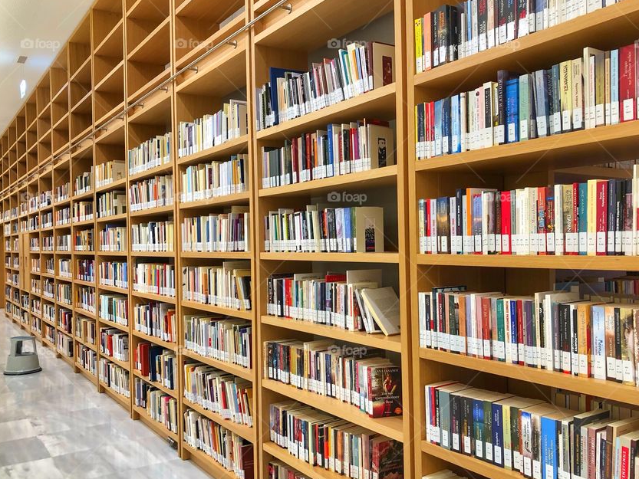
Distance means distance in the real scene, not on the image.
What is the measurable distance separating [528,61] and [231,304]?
2.34m

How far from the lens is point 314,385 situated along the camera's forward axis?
2774mm

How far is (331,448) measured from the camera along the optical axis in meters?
2.66

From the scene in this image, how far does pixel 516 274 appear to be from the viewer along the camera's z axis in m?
2.24

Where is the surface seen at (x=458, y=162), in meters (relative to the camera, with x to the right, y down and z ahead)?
(0.50, -0.28, 1.93)

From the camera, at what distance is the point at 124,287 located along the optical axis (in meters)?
5.48

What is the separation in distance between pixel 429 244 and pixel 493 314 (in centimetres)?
37

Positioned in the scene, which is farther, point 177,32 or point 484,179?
point 177,32

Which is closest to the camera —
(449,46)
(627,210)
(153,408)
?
(627,210)

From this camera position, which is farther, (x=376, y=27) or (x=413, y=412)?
(x=376, y=27)

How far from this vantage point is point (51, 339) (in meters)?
8.84

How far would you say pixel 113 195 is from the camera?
582cm

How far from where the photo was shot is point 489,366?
72.6 inches

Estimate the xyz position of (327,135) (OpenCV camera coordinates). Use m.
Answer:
(0.04, -0.51, 2.67)

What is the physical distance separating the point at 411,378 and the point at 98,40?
5.50 meters

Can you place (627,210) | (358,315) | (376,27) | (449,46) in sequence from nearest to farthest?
(627,210) < (449,46) < (358,315) < (376,27)

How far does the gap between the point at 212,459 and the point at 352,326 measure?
6.06 ft

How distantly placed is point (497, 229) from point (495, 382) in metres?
0.78

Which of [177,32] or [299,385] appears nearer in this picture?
[299,385]

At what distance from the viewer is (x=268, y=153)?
3069mm

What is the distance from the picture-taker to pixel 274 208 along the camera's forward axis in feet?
10.5

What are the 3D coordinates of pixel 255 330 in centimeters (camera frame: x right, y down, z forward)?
(-38, 54, 319)

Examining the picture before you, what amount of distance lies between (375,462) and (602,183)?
1.59 metres
